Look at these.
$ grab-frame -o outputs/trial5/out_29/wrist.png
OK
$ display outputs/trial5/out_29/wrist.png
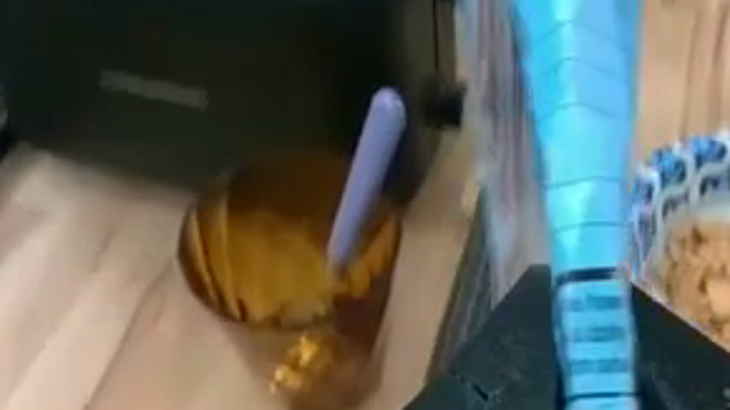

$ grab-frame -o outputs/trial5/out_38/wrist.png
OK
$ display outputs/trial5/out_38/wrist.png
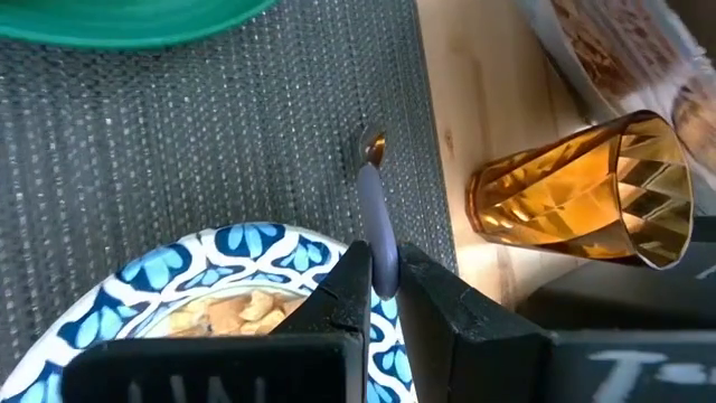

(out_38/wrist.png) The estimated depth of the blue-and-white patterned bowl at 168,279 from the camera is 14.5 cm.
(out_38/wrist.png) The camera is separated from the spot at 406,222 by 24.6 cm.
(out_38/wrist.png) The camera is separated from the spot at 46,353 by 12.9 cm.
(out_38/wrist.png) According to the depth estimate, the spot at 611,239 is 19.7 cm from the camera.
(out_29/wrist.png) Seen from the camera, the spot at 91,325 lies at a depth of 45.1 cm.
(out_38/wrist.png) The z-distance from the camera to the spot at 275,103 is 21.6 cm.
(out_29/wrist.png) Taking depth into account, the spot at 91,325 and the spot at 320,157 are 16.8 cm apart.
